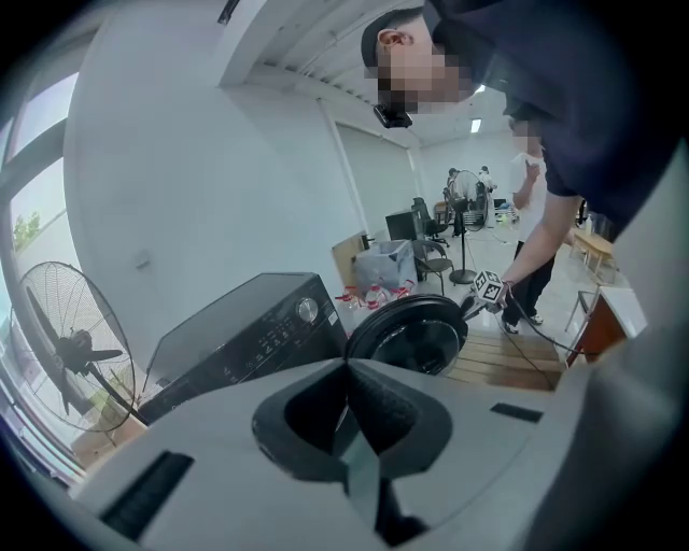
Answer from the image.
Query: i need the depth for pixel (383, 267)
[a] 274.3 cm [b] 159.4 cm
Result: [b] 159.4 cm
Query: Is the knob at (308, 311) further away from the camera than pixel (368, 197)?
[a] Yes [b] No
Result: [b] No
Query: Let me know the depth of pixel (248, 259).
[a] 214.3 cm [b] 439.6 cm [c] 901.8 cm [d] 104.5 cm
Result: [d] 104.5 cm
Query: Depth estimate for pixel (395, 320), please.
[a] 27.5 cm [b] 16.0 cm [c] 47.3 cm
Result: [c] 47.3 cm
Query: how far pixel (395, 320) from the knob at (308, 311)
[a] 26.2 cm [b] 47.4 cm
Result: [a] 26.2 cm
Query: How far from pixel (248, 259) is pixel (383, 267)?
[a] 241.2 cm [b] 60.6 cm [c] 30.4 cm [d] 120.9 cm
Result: [d] 120.9 cm
